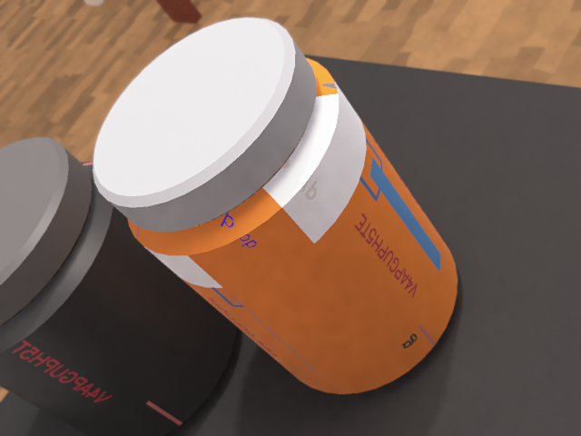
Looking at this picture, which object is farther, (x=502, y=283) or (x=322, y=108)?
(x=502, y=283)

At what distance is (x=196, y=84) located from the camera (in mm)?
204

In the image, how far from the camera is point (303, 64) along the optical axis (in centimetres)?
19.5

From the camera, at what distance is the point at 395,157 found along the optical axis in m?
0.314

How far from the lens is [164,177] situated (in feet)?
0.610

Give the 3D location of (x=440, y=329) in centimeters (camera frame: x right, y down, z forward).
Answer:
(4.9, 3.6, 24.5)

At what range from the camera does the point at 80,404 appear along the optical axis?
0.261m

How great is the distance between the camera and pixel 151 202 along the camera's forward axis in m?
0.185

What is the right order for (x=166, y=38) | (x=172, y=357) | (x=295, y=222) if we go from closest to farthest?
1. (x=295, y=222)
2. (x=172, y=357)
3. (x=166, y=38)

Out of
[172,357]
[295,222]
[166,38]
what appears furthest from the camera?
[166,38]

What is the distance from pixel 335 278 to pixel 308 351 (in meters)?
0.033

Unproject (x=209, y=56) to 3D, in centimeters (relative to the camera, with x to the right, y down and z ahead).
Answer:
(-2.2, -4.4, 21.0)

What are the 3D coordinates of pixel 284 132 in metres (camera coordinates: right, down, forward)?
(-0.001, -0.021, 0.184)

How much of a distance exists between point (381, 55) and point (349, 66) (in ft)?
5.273

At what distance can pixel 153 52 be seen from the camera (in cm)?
260.2

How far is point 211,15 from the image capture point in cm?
253.9

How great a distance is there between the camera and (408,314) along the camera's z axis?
0.232 metres

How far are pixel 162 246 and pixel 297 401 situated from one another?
3.74 inches

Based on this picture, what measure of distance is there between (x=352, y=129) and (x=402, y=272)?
4.7cm

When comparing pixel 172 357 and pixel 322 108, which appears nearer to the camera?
pixel 322 108

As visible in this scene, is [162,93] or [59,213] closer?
[162,93]

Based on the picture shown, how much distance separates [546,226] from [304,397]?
102 millimetres

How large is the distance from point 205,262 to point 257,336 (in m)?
0.045
